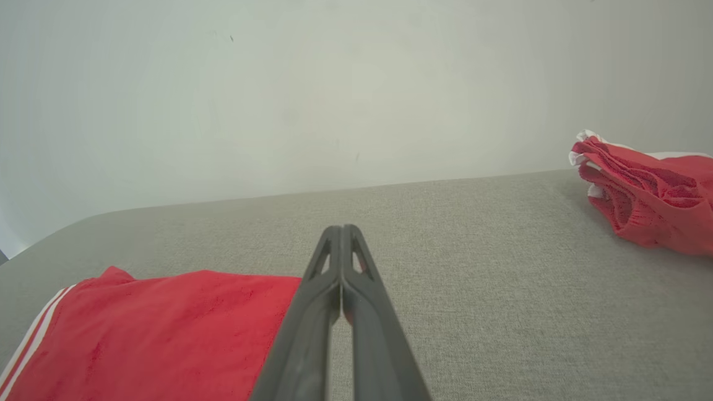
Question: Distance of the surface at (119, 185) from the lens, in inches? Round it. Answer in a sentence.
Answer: The camera is separated from the surface at (119, 185) by 29 in.

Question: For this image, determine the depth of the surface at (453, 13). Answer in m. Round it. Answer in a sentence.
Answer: In this image, the depth of the surface at (453, 13) is roughly 0.49 m.

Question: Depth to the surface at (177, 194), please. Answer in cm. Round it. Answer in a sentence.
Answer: Along the camera's viewing axis, the surface at (177, 194) is 72 cm out.

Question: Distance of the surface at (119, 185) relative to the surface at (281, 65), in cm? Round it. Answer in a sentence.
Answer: A straight line from the surface at (281, 65) to the surface at (119, 185) would be 52 cm long.

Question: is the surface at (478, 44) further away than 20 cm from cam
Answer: Yes.

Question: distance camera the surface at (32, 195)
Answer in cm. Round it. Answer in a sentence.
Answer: From the viewpoint of this photo, the surface at (32, 195) is 79 cm away.

